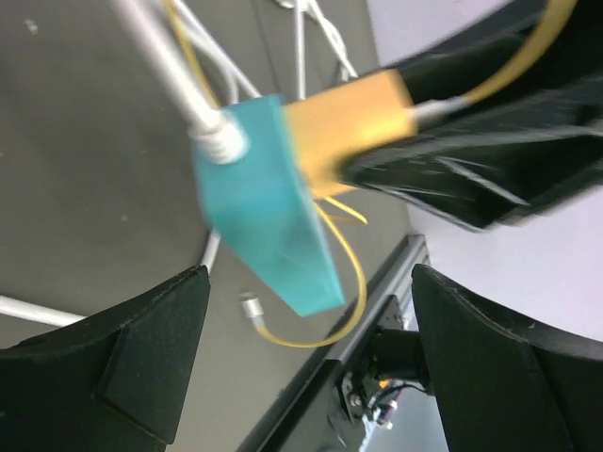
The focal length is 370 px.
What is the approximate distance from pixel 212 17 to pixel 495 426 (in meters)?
0.322

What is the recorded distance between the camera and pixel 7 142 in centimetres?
17.4

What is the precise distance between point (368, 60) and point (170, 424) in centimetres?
57.1

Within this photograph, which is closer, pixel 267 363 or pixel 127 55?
pixel 127 55

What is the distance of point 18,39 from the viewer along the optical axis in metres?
0.181

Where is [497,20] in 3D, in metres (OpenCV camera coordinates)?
(0.074, -0.081, 0.142)

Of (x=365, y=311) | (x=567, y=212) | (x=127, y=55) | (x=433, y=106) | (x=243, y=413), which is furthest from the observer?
(x=567, y=212)

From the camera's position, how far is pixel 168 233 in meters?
0.245

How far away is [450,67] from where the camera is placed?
0.469 feet

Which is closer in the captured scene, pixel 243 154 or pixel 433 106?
pixel 243 154

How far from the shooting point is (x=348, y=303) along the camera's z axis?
453 millimetres

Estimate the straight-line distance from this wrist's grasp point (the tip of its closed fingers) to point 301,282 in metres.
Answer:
0.038

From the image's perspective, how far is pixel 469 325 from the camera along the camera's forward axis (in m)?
0.092

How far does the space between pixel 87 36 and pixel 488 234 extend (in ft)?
2.172

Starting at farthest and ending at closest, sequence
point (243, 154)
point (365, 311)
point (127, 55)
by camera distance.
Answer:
point (365, 311)
point (127, 55)
point (243, 154)

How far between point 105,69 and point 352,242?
0.333 m

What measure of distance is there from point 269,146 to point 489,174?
9.1 cm

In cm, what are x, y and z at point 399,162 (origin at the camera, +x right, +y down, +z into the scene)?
(3.4, -2.3, 13.4)

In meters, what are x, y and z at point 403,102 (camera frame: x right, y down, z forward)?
(0.034, -0.044, 0.129)

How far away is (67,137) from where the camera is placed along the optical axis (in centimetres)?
19.6

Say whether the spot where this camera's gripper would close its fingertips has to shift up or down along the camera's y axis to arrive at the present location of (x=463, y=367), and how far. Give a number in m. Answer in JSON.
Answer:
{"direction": "down", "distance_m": 0.018}

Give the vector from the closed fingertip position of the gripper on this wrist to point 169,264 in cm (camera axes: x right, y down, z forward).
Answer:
(-9.2, 0.6, 9.4)

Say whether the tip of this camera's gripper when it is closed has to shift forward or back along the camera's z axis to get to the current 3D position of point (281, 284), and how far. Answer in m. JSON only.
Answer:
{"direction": "forward", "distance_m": 0.035}

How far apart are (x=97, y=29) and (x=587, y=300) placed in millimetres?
769

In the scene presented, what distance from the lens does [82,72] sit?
8.07 inches

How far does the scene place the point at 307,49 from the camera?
16.31 inches

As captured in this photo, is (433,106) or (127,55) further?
(127,55)
